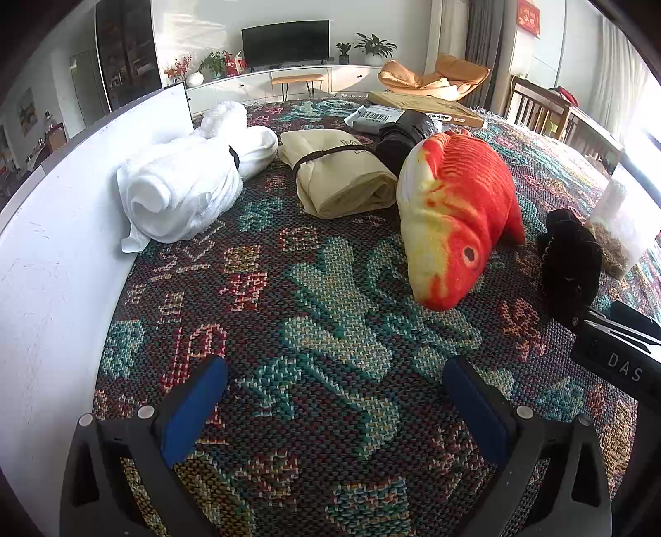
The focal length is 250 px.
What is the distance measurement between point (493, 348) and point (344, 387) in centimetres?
8.4

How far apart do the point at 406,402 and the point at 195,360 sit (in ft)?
0.343

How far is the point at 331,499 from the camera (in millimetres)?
76

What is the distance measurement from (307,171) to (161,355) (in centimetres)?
14.7

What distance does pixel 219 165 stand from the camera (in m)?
0.150

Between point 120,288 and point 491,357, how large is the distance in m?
0.238

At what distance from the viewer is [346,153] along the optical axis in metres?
0.169

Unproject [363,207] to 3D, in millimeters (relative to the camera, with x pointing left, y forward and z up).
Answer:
(-20, 170, 53)

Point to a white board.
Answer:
[54, 231]

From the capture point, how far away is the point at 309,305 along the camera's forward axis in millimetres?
132

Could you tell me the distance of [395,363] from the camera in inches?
4.49

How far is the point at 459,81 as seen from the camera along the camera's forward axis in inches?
55.62

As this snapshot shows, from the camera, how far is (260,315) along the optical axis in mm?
128

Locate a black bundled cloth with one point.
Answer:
(572, 264)

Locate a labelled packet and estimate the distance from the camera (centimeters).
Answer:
(374,116), 26.0 centimeters

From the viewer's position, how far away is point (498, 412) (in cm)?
6.3

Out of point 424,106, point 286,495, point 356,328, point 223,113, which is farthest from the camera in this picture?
point 424,106

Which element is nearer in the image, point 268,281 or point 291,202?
point 268,281

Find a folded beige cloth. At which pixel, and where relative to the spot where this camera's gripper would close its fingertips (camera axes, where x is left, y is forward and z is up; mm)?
[343, 174], offset (-6, 25, 107)

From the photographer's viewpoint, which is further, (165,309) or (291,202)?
(291,202)

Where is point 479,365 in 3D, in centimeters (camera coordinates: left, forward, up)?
(-7.5, 11.2, -4.2)

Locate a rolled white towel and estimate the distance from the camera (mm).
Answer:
[186,182], 126 mm

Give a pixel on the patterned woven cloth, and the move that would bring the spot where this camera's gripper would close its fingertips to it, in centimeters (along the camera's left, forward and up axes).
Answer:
(331, 314), offset (0.1, -0.2, 1.9)
